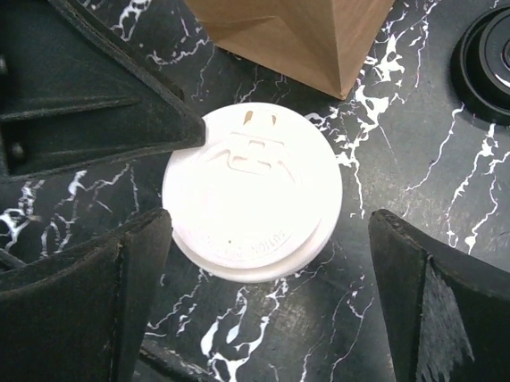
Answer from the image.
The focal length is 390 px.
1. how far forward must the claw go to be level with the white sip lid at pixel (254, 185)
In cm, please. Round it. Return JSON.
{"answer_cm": 3}
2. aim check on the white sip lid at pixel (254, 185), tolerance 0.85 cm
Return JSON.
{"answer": false}
